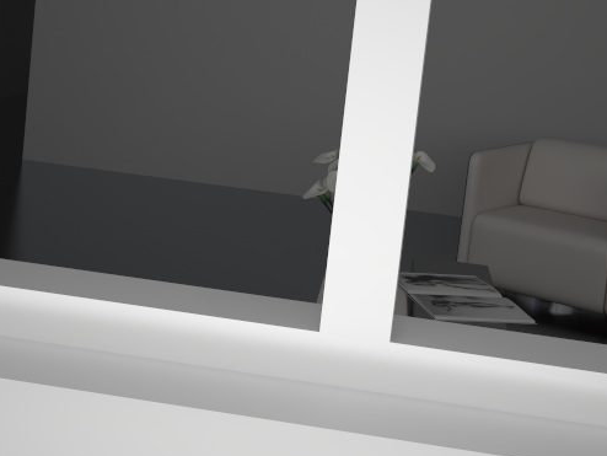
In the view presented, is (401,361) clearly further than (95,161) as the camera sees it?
No

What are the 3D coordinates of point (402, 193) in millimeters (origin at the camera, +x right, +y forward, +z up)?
(110, 1202, 39)

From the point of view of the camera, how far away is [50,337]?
1291 millimetres

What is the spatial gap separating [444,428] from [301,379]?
18 cm

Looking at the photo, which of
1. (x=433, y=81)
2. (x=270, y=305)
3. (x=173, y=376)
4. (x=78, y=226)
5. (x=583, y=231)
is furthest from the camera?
(x=433, y=81)

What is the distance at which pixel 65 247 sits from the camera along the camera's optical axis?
5133mm

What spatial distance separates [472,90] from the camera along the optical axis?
676 centimetres

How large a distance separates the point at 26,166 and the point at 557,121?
3.40 m

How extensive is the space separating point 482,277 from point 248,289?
44.2 inches

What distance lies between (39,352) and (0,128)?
7516mm

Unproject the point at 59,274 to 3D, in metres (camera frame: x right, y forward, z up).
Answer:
(-0.30, 1.36, -0.06)

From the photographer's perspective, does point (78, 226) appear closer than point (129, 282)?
No

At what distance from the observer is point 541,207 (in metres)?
5.44

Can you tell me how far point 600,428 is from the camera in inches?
48.0

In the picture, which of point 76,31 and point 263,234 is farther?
point 76,31

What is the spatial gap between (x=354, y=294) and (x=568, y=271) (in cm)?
375

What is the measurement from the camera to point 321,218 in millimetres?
6421

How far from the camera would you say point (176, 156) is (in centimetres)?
709

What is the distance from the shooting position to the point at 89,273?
1376mm

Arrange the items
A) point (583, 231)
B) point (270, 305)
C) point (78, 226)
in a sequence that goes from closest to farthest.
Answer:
1. point (270, 305)
2. point (583, 231)
3. point (78, 226)

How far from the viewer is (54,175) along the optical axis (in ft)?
22.4

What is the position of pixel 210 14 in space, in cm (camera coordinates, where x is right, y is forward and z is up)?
(-60, 687, 138)

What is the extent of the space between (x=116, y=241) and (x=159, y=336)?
4.15 m
